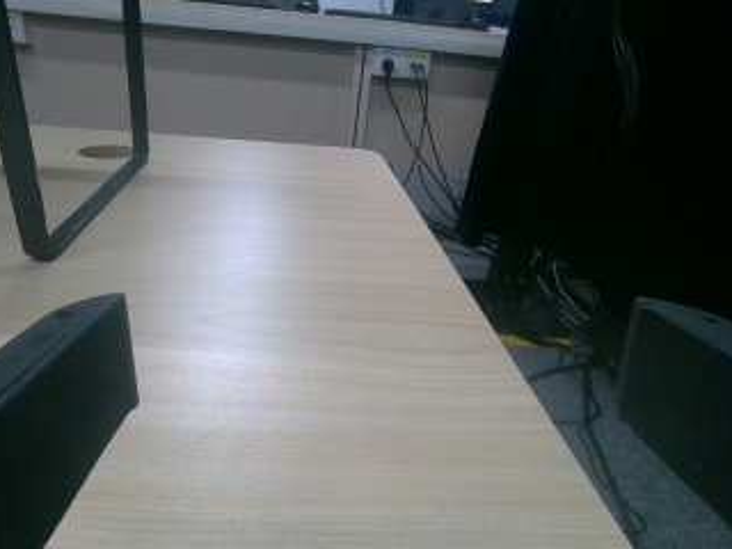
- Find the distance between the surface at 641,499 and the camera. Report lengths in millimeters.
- Its depth is about 974 mm.
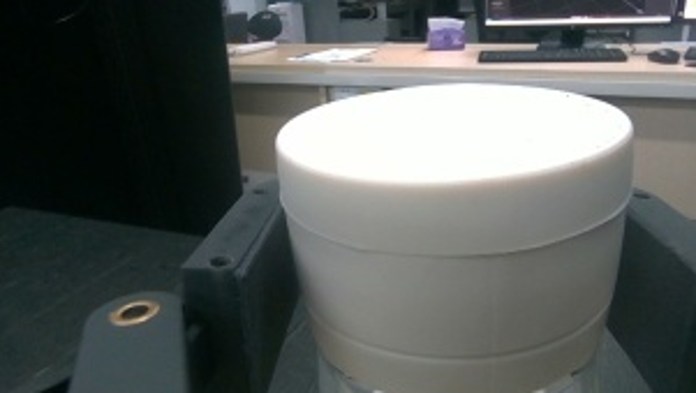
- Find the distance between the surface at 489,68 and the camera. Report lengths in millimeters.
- Its depth is about 1381 mm.
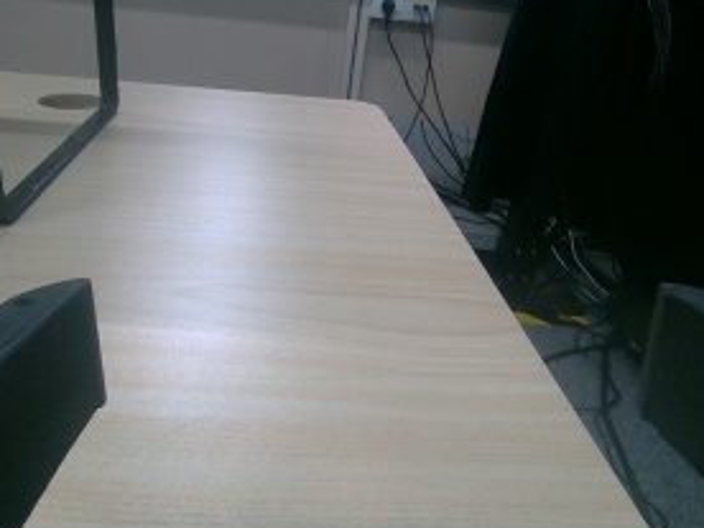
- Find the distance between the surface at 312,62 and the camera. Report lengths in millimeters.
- Its depth is about 1490 mm.
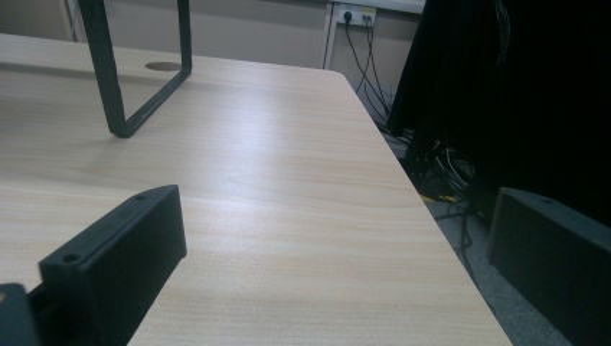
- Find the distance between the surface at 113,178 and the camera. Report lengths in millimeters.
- Its depth is about 253 mm.
